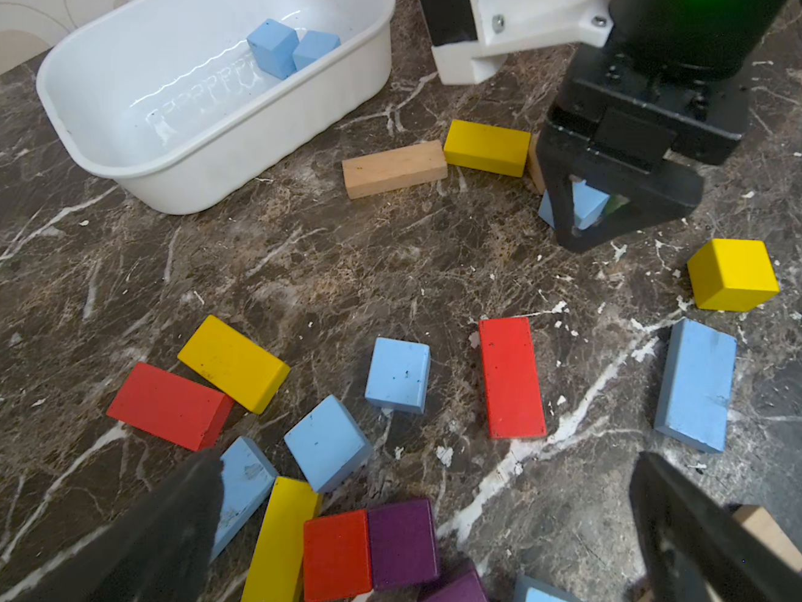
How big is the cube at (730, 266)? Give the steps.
True size ≈ 4.2 cm
Opposite edges: (724, 239), (741, 311)
Size in the image = √((741 - 724)² + (311 - 239)²) = 74 px
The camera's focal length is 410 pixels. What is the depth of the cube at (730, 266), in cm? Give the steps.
Distance from the camera = focal length × true size / size in the image = 410 × 4.2 / 74 = 23.3 cm
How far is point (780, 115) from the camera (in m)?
0.319
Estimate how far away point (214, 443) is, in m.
0.231
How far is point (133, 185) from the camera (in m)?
0.254
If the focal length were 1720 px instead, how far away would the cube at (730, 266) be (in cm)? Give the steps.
Distance from the camera = focal length × true size / size in the image = 1720 × 4.2 / 74 = 97.6 cm
